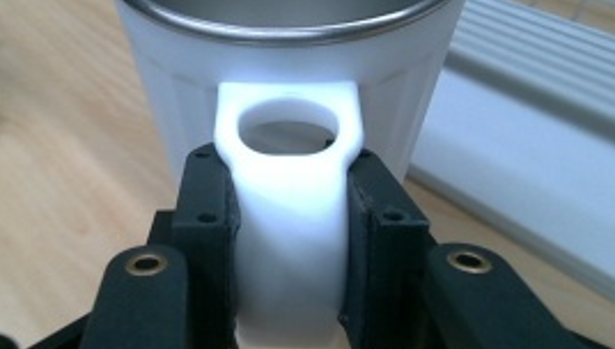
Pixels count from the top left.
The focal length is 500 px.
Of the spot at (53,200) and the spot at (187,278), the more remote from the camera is the spot at (53,200).
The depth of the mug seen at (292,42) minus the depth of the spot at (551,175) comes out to -6.4 in.
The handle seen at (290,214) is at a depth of 3.2 in.
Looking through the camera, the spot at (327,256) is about 3.3 in away.
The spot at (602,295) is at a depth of 9.1 in.
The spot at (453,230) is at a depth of 9.8 in.
